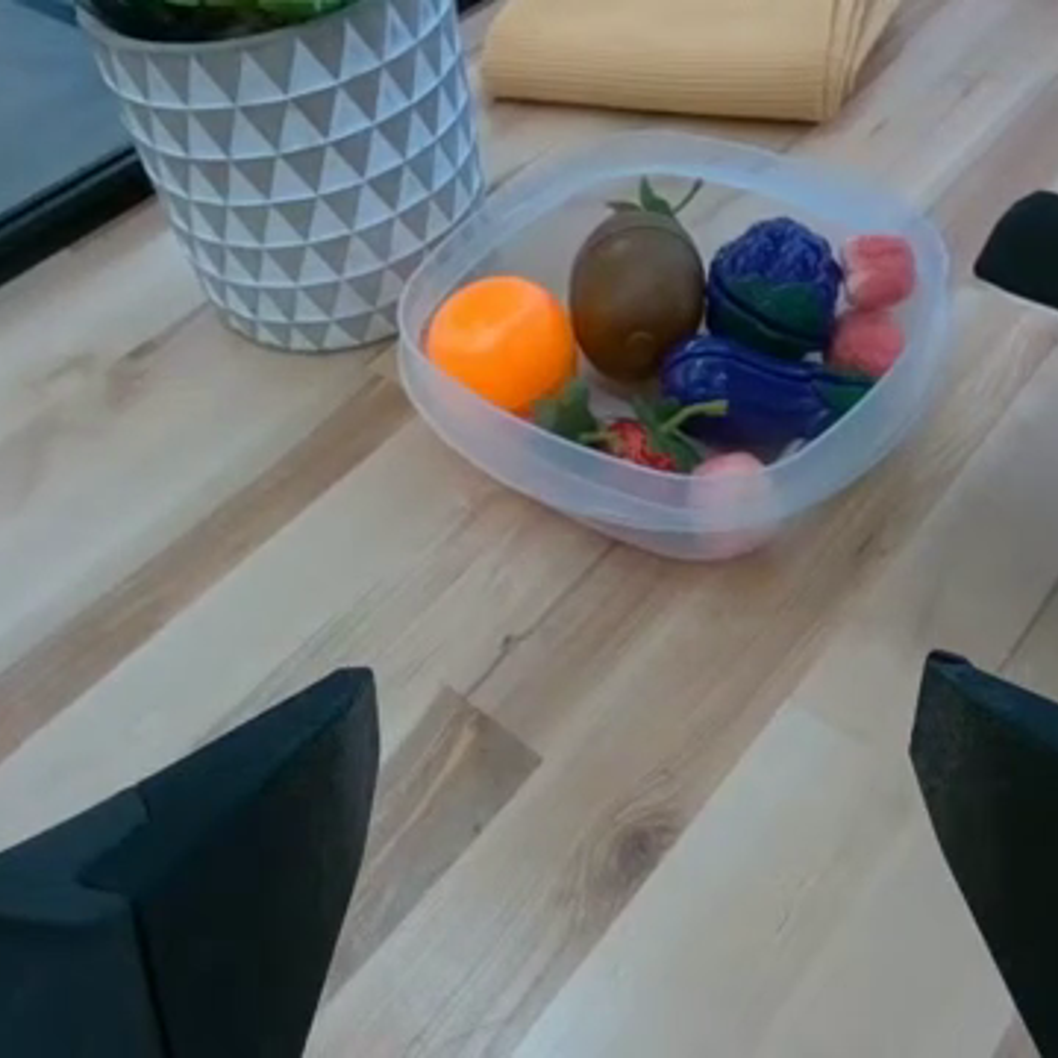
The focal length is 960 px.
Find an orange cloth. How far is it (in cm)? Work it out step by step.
Pixel: (689, 57)
Edge pixels: (483, 60), (862, 60)
Span in pixels = 862 - 483 = 379 px
Actual span ~ 19.1 cm
Depth = focal length * actual span / span in pixels = 960 * 19.1 / 379 = 48.4 cm
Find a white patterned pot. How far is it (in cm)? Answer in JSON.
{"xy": [301, 127], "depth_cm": 31.9}
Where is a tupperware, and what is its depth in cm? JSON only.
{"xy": [680, 515], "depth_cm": 27.9}
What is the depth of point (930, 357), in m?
0.308
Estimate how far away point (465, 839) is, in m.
0.265
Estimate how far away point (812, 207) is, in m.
0.357
